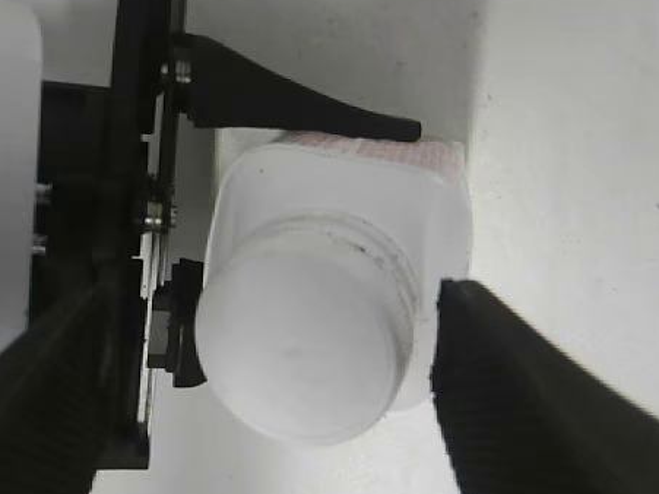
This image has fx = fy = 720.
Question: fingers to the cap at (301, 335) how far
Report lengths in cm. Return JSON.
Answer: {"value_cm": 0.4}

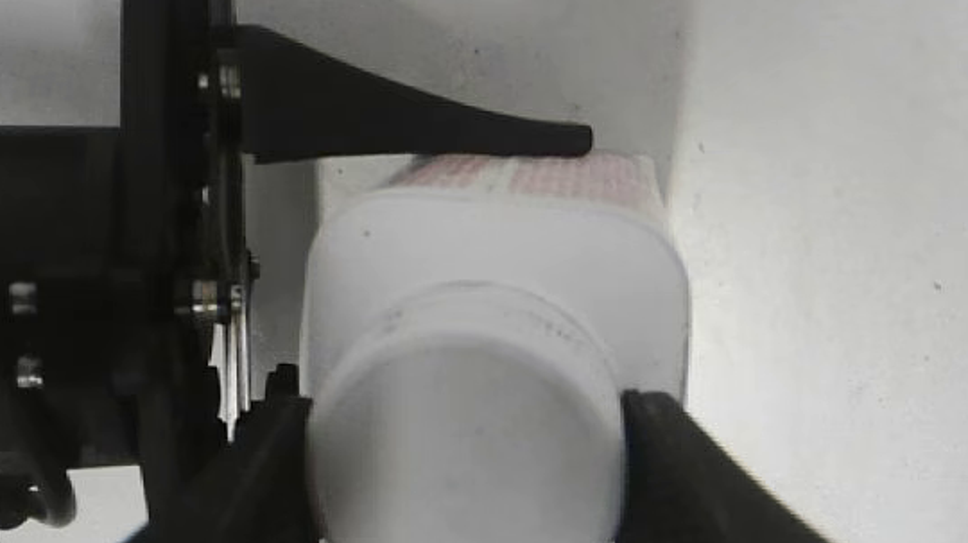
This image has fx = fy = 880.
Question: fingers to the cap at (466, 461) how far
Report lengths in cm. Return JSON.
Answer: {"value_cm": 2.4}

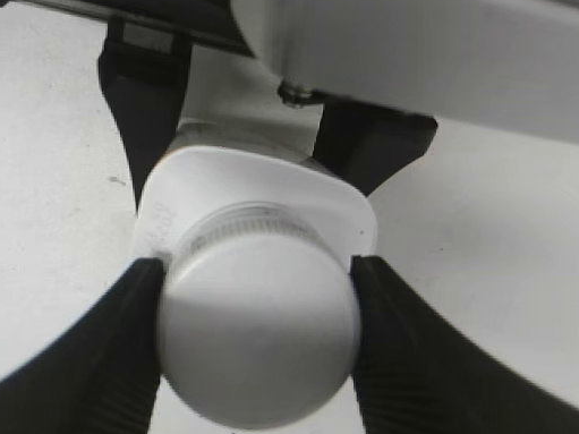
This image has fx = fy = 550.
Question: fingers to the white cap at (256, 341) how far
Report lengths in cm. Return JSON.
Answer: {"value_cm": 2.8}

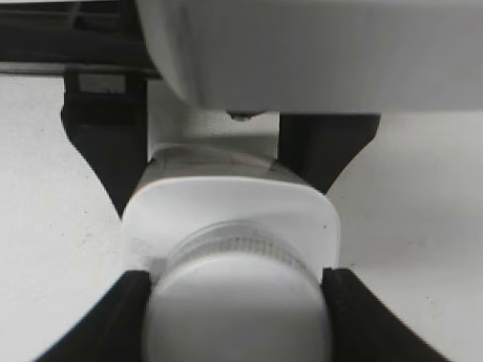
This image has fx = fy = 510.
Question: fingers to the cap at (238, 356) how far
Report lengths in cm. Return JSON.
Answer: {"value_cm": 2.4}

